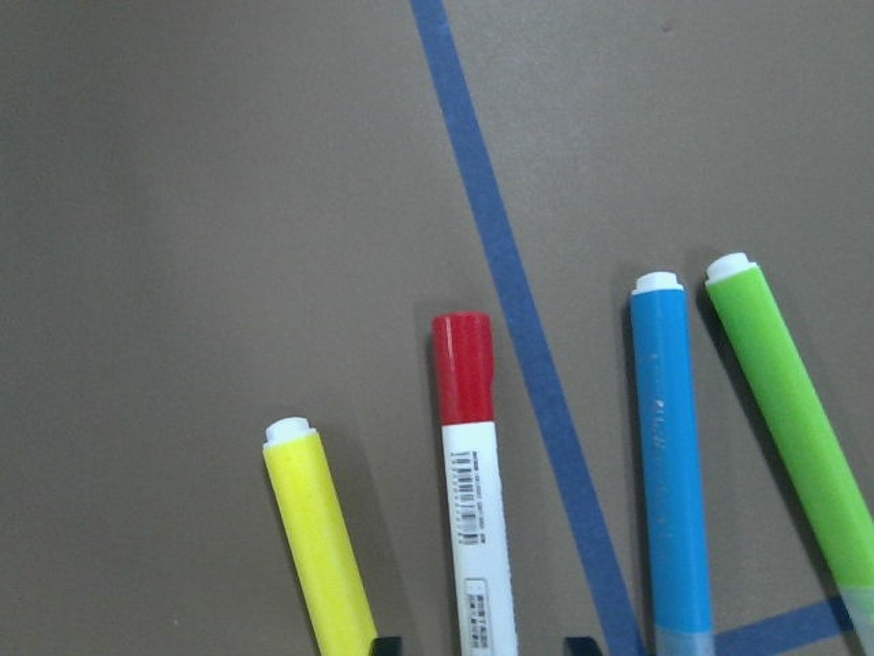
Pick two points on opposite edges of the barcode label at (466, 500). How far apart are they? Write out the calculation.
Physical size ~ 2.4 cm
Edges: (462, 453), (471, 544)
Size in the image = sqrt((471 - 462)**2 + (544 - 453)**2) = 91 px
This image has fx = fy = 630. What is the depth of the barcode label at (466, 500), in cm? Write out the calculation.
Depth = focal length * physical size / size in the image = 630 * 2.4 / 91 = 16.6 cm
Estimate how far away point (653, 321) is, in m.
0.181
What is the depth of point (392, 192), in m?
0.198
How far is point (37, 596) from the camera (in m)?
0.177
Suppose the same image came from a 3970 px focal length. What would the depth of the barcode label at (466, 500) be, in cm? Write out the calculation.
Depth = focal length * physical size / size in the image = 3970 * 2.4 / 91 = 104.7 cm
